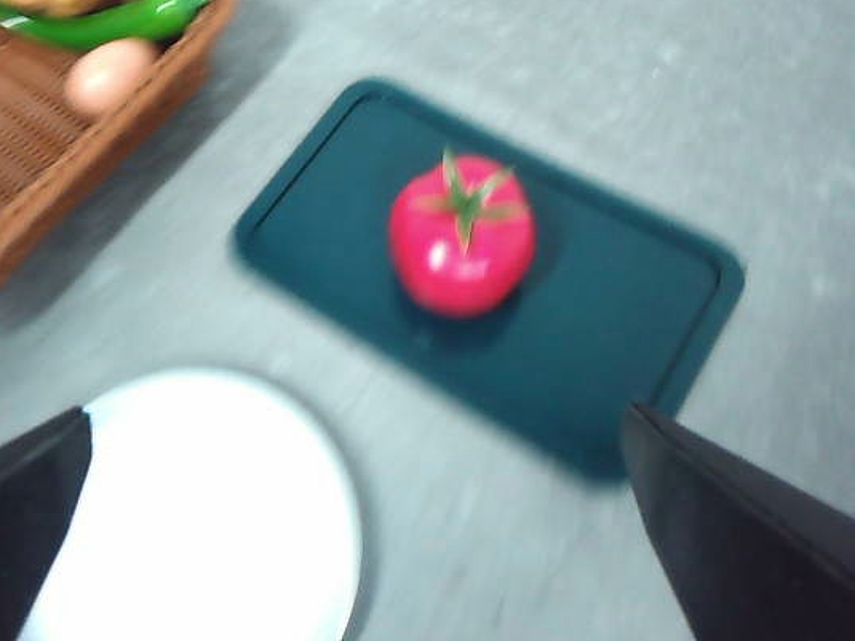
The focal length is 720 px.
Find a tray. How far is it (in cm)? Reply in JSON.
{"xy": [616, 317], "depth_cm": 40.3}
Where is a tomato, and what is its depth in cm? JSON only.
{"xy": [462, 226], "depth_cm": 35.7}
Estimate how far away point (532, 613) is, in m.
0.35
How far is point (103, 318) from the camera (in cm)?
42.8
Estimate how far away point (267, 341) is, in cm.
41.5
